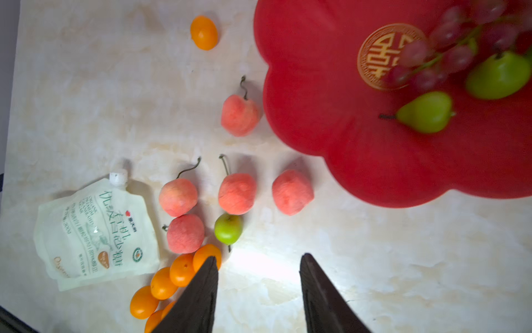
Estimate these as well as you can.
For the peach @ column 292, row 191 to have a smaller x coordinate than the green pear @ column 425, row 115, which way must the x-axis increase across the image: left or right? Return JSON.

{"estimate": "right"}

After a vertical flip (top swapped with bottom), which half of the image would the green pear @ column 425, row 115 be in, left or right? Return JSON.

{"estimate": "right"}

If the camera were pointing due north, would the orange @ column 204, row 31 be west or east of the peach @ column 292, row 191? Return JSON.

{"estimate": "west"}

